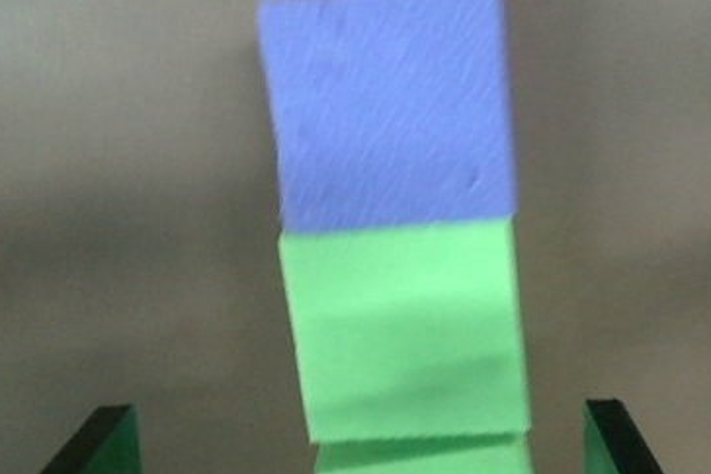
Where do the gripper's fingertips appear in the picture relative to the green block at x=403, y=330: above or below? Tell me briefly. In the picture, the gripper's fingertips are below the green block at x=403, y=330.
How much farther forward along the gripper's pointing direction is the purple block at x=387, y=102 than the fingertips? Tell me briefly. Roughly 31 mm.
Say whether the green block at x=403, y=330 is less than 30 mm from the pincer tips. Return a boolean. false
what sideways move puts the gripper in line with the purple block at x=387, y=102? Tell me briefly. Around 4 mm to the right.
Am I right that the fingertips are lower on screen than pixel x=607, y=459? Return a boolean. False.
